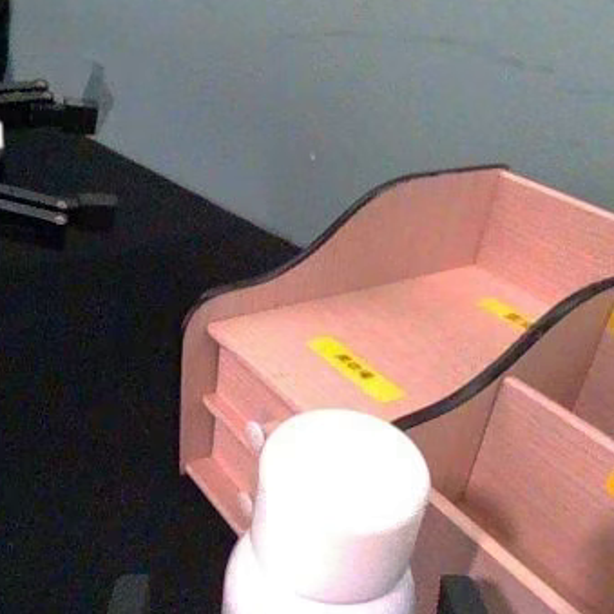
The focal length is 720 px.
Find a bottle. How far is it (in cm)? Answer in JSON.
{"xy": [321, 587], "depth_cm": 14.4}
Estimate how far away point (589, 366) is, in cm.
29.2
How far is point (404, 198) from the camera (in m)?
0.342
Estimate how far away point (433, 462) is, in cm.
25.9
